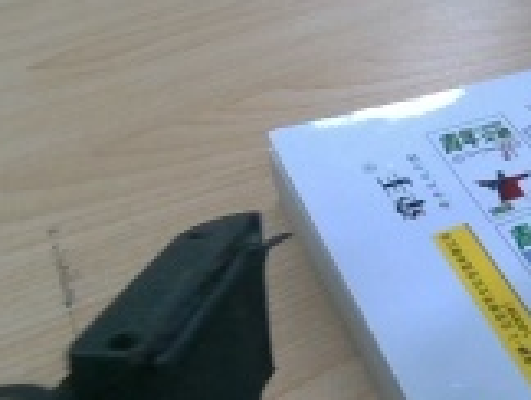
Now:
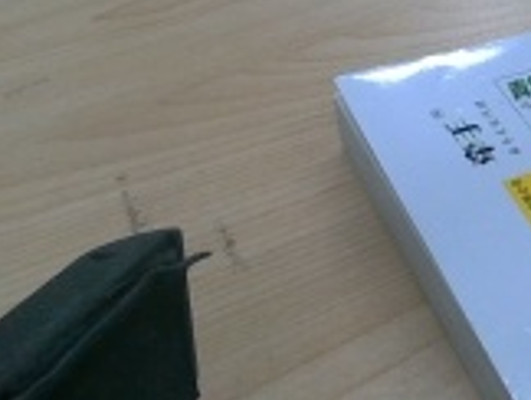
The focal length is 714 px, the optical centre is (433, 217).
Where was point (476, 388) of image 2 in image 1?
out of view
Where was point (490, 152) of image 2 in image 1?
[420, 205]
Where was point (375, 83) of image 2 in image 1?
[309, 136]
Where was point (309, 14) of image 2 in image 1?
[249, 65]
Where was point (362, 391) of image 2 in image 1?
out of view
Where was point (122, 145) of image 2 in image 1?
[54, 197]
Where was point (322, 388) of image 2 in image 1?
out of view
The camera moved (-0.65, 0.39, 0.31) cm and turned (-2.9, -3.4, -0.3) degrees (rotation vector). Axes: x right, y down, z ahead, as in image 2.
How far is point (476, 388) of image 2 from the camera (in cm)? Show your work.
Match in image 1: out of view, so can't triangulate
Depth by eye ≈ 15.6 cm
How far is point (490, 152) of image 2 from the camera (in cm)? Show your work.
Match in image 1: (420, 205)
Lens distortion: small
Without the rotation = (420, 205) rotated by (2.9, 3.4, 0.3) degrees = (463, 169)
Disparity in x = 463 - 490 = -27 px
Pixels from centre = 463 - 433 = 30 px
Depth = (focal length * move right - pixels from centre * move ahead) / disparity = (714 * (-0.65) - 30 * 0.31) / (-27) = (-464.1 - 9.3) / (-27) = -473.4 / (-27) = 17.5 cm
